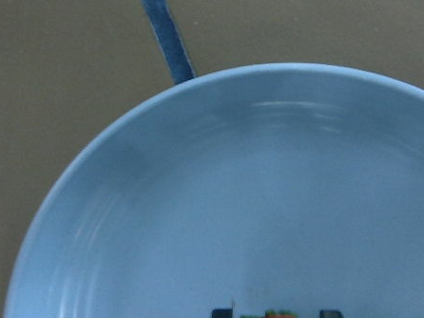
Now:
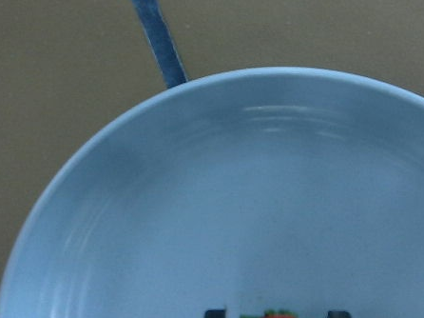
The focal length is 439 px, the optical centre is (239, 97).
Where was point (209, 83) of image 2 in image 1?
[217, 79]
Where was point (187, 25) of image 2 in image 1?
[195, 21]
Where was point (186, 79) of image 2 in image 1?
[194, 75]
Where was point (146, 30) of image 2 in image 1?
[154, 27]
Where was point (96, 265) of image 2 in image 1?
[104, 259]
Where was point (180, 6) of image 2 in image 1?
[187, 3]
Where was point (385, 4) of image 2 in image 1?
[392, 0]
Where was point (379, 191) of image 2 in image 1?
[386, 187]
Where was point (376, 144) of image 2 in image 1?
[383, 140]
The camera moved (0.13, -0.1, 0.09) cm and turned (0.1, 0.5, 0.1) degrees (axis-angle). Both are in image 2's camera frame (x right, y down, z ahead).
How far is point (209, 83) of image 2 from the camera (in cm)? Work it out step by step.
Match in image 1: (217, 79)
Lens distortion: small
With the camera's turn undone = (217, 79) rotated by (-0.1, -0.5, -0.1) degrees = (213, 80)
Disparity in x = 213 - 209 = 4 px, too small to triangulate
Depth ≈ 14.6 cm
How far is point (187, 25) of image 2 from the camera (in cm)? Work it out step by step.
Match in image 1: (195, 21)
Lens distortion: small
With the camera's turn undone = (195, 21) rotated by (-0.1, -0.5, -0.1) degrees = (191, 22)
Disparity in x = 191 - 187 = 4 px, too small to triangulate
Depth ≈ 17.7 cm
